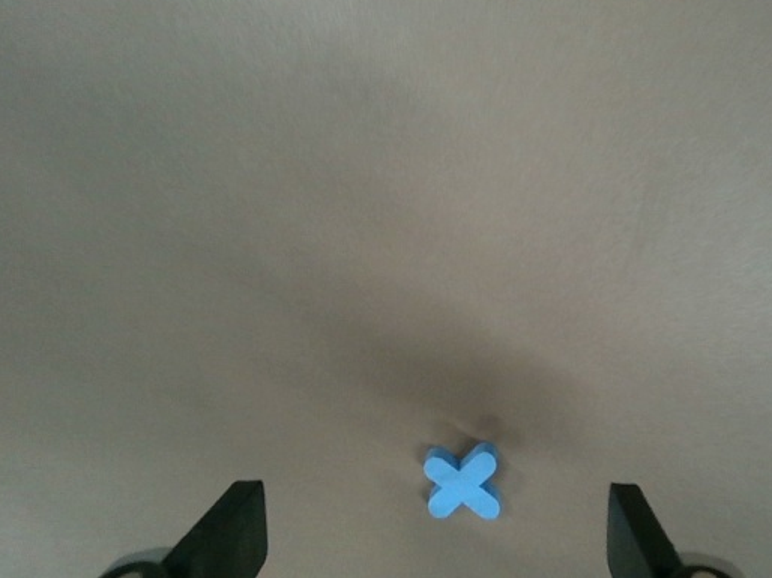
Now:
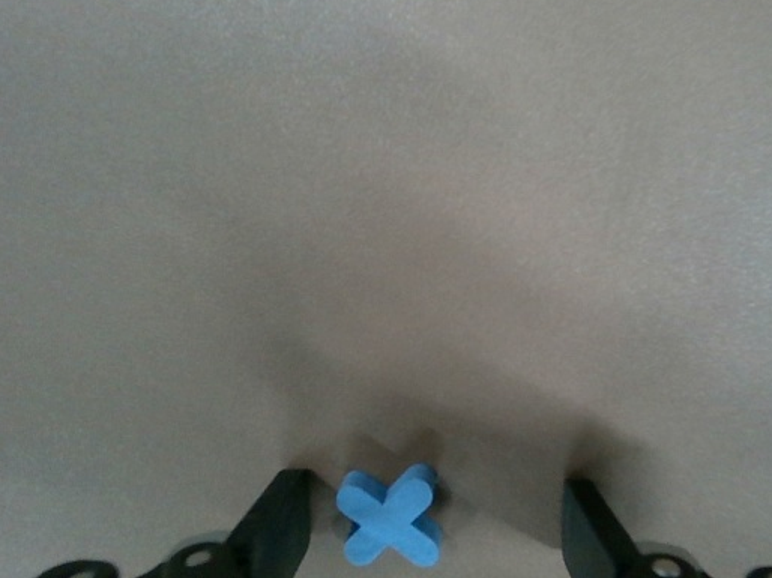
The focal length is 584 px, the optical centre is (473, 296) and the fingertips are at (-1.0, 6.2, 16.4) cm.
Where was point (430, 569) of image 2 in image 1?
[494, 521]
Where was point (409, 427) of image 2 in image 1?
[477, 414]
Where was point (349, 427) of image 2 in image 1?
[430, 414]
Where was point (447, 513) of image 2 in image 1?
[507, 478]
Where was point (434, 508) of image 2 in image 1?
[497, 474]
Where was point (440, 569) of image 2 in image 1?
[502, 521]
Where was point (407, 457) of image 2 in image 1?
[477, 435]
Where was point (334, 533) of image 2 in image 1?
[420, 493]
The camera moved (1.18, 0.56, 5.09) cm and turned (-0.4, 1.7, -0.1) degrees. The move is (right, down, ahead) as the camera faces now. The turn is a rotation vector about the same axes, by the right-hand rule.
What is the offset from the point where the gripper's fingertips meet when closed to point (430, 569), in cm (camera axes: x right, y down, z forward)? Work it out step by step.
Same point in image 1: (494, 521)
Lens distortion: small
With the camera's turn undone = (494, 521) rotated by (0.4, -1.7, 0.1) degrees = (476, 516)
Disparity in y = 516 − 569 = -53 px
Pixels from centre = 516 − 296 = 220 px
Depth = (focal length × move down − pixels from centre × move ahead) ÷ disparity = (584 × 0.56 − 220 × 5.09) ÷ (-53) = (327.04 − 1119.8) ÷ (-53) = -792.76 ÷ (-53) = 15.0 cm
Right of the camera = (x − centre x) × depth ÷ focal length = (430 − 473) × 15.0 ÷ 584 = -1.1 cm
Down from the camera = (y − centre y) × depth ÷ focal length = (569 − 296) × 15.0 ÷ 584 = 7.0 cm
From the fingertips = (right, down, depth) − fingertips = (-1.1, 7.0, 15.0) − (-1.0, 6.2, 16.4) = (-0.1, 0.8, -1.4) cm
Between the fingers? yes
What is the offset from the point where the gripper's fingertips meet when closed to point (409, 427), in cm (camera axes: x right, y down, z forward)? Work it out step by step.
Same point in image 1: (477, 414)
Lens distortion: small
With the camera's turn undone = (477, 414) rotated by (0.4, -1.7, 0.1) degrees = (459, 410)
Disparity in x = 459 − 409 = 50 px
Pixels from centre = 459 − 473 = -14 px
Depth = (focal length × move right − pixels from centre × move ahead) ÷ disparity = (584 × 1.18 − (-14) × 5.09) ÷ 50 = (689.12 − (-71.26)) ÷ 50 = 760.38 ÷ 50 = 15.2 cm
Right of the camera = (x − centre x) × depth ÷ focal length = (409 − 473) × 15.2 ÷ 584 = -1.7 cm
Down from the camera = (y − centre y) × depth ÷ focal length = (427 − 296) × 15.2 ÷ 584 = 3.4 cm
From the fingertips = (right, down, depth) − fingertips = (-1.7, 3.4, 15.2) − (-1.0, 6.2, 16.4) = (-0.7, -2.8, -1.2) cm
Between the fingers? no
